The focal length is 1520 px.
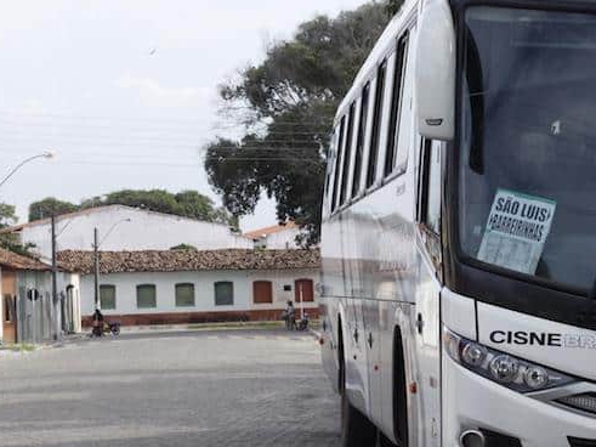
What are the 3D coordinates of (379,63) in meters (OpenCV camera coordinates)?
(0.54, -1.07, 10.19)

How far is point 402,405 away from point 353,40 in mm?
54560

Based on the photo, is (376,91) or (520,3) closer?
(520,3)

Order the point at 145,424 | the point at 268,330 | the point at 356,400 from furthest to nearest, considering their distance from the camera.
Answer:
the point at 268,330 → the point at 145,424 → the point at 356,400

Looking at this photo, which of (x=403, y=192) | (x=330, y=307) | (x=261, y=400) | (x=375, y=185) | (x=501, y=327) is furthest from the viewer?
(x=261, y=400)

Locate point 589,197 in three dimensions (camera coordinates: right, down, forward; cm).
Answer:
(133, -12, 697)

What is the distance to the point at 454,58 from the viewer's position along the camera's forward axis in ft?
23.4

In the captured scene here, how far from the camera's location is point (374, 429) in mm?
12509

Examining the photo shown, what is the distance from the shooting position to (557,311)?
22.2 feet

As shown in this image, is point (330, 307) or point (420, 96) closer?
point (420, 96)

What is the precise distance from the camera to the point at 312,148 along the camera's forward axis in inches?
2475

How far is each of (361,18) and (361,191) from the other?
52.7m

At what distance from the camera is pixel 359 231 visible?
10744 mm

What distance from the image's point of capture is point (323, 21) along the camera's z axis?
210ft

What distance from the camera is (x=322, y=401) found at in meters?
19.5

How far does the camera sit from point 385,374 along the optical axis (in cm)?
928

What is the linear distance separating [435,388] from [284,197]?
58059 millimetres

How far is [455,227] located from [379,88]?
128 inches

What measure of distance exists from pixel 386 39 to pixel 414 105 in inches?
95.3

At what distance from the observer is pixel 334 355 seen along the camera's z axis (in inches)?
531

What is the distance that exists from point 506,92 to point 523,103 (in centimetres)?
10

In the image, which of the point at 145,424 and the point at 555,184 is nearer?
the point at 555,184

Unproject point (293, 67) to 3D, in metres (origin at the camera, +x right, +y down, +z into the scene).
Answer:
(-0.20, -6.54, 63.71)
